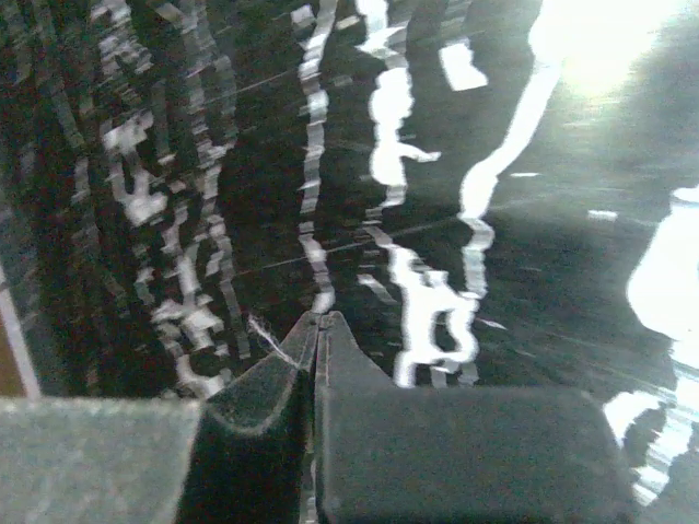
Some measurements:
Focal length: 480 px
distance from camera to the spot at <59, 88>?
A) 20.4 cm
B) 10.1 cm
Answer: A
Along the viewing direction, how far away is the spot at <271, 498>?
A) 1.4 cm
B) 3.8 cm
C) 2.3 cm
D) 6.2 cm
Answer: D
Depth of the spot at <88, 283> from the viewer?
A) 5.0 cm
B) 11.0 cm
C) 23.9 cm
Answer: C
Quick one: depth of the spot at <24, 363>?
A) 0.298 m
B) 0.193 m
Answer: A
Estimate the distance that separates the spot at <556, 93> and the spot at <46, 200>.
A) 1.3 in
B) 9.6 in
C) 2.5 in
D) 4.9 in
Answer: B
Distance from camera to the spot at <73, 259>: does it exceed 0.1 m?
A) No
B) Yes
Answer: B
